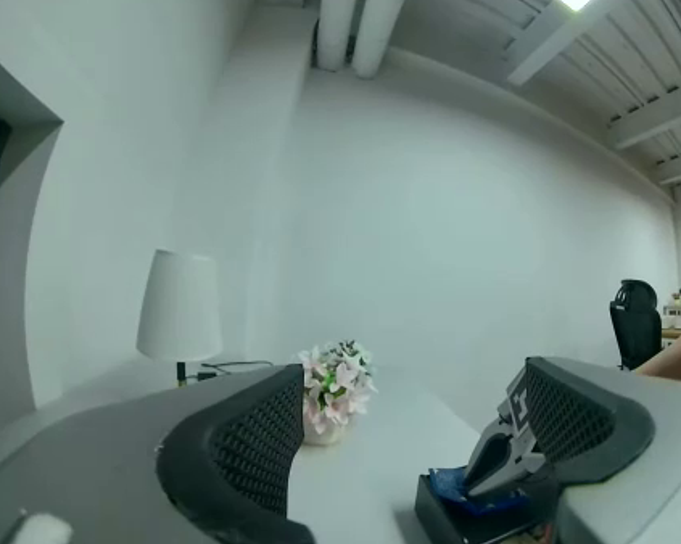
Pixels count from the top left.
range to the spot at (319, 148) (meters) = 1.20
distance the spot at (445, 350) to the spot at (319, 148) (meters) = 1.28
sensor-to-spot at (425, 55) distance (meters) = 1.11
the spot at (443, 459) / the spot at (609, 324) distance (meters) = 2.30
